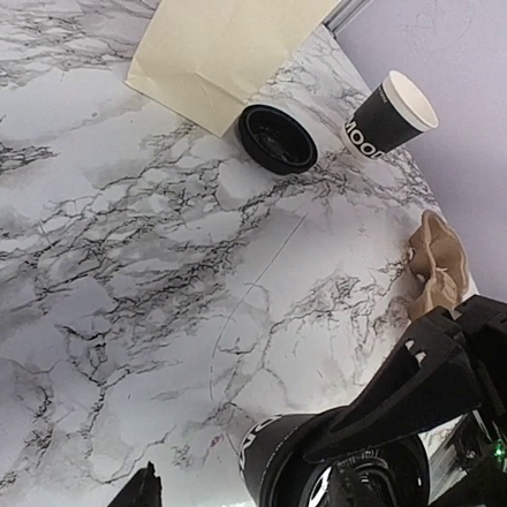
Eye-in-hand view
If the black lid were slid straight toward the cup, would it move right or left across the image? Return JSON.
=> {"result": "right"}
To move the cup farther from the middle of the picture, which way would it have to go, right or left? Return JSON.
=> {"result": "right"}
